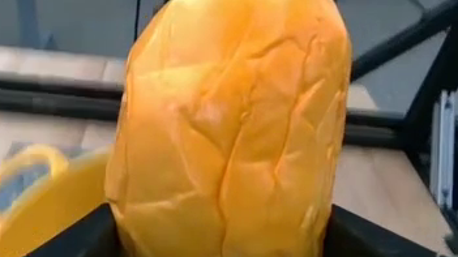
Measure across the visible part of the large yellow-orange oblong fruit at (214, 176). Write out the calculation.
Physical size ≈ 5.0 cm
Endpoints: (106, 171), (333, 182)
Size in the image = √((333 − 106)² + (182 − 171)²) = 227 px
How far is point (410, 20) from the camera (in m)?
3.53
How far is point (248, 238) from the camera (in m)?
0.09
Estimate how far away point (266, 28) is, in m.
0.08
